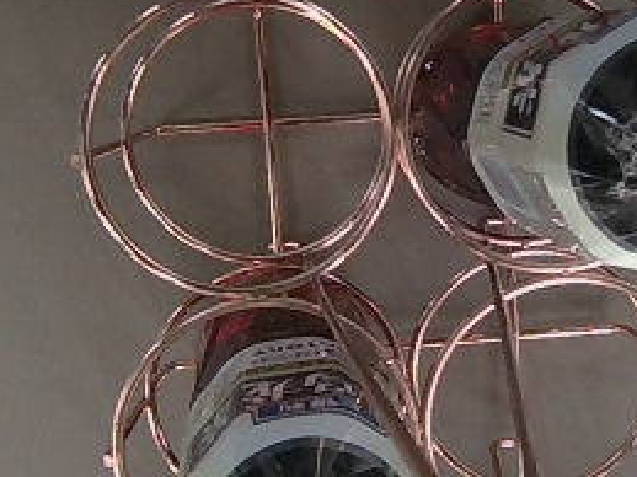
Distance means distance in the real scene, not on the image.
The straight-line distance between the spot at pixel (480, 308) and the spot at pixel (343, 146) is 8.2 centimeters.
In camera coordinates, the spot at pixel (308, 126) has a depth of 43.0 centimeters.
Measured in 3D, the distance from the spot at pixel (308, 126) to the spot at pixel (259, 261) is 5.4 centimeters.
In camera coordinates, the spot at pixel (343, 146) has a depth of 43.1 centimeters.
Looking through the camera, the spot at pixel (296, 126) is about 43.0 centimeters away.
Measured from the camera, the spot at pixel (259, 261) is 43.0 centimeters away.
